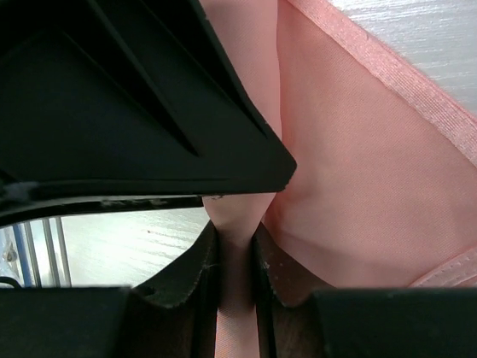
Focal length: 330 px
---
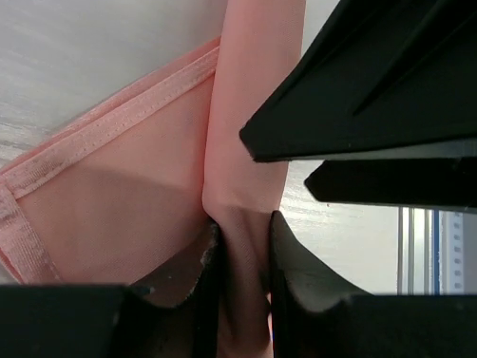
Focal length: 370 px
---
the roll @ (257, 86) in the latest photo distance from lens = 14.1 cm
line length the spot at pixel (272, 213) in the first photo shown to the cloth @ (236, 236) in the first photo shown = 2.6 cm
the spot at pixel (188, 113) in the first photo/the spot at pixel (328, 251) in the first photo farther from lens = the spot at pixel (328, 251) in the first photo
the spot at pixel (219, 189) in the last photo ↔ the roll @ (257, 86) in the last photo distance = 4.2 cm
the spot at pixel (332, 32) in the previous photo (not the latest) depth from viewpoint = 11.9 cm
